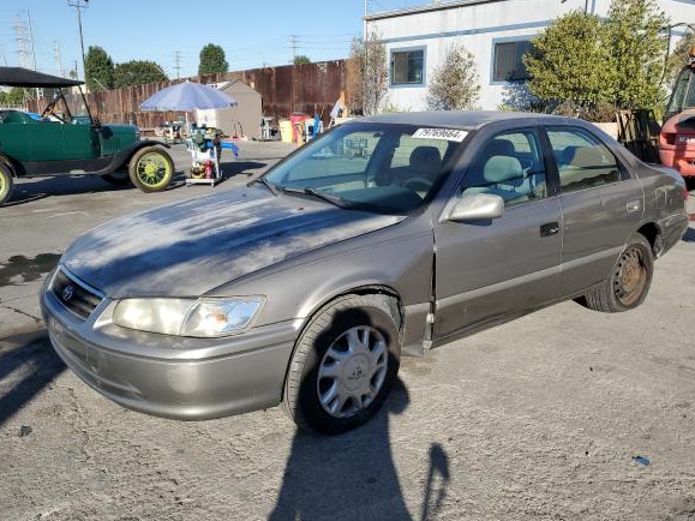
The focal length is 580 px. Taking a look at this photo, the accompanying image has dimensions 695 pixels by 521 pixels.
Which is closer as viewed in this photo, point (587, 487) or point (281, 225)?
point (587, 487)

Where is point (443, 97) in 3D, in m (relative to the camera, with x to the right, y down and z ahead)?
(3.64, -6.18, 22.00)

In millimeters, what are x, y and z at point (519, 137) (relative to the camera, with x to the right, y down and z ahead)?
(1085, -778, 3675)

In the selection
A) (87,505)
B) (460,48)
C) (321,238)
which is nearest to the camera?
(87,505)

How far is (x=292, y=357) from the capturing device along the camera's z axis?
2598 mm

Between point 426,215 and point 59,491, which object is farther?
point 426,215

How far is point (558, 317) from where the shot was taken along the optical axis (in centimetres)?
454

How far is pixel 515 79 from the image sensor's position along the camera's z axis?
2033cm

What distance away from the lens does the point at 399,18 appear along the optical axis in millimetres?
23476

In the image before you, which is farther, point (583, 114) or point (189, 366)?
point (583, 114)

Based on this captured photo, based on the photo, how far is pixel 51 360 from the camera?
364cm

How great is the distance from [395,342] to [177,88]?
1395 cm

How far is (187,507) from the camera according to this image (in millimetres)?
2359

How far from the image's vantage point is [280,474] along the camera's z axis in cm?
257

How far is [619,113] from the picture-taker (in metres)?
14.9

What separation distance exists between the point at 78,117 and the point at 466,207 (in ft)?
35.4

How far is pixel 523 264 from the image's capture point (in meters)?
3.53

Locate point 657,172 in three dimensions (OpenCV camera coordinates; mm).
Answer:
(2438, -695, 4605)

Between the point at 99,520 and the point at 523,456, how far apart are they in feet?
6.12

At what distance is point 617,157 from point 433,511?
10.2ft

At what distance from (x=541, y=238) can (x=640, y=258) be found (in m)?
1.48

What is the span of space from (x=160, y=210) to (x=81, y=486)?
70.7 inches

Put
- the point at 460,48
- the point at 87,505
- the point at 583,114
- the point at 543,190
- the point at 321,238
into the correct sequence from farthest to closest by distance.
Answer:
1. the point at 460,48
2. the point at 583,114
3. the point at 543,190
4. the point at 321,238
5. the point at 87,505
